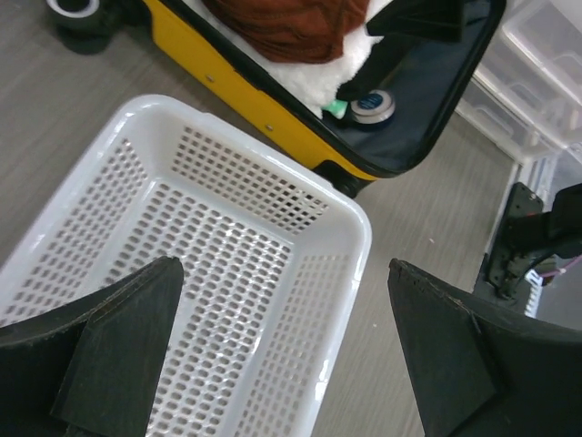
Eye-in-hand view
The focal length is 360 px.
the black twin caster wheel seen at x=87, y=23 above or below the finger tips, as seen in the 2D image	above
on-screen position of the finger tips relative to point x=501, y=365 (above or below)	above
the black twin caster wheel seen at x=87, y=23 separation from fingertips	37.5 cm
